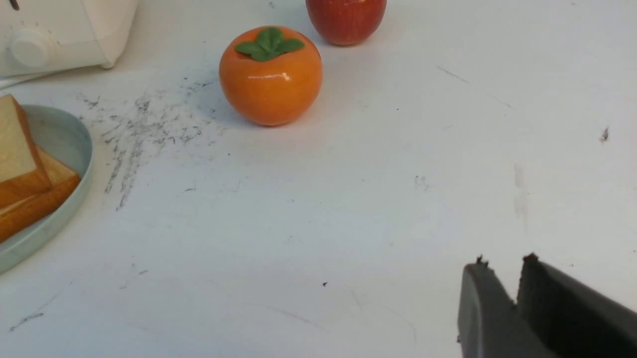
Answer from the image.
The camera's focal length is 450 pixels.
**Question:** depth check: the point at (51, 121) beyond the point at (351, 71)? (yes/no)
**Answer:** No

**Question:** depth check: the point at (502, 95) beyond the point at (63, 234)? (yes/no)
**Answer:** Yes

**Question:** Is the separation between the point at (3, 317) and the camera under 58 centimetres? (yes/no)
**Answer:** Yes

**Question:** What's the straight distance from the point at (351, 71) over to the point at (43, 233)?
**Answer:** ~28.5 centimetres

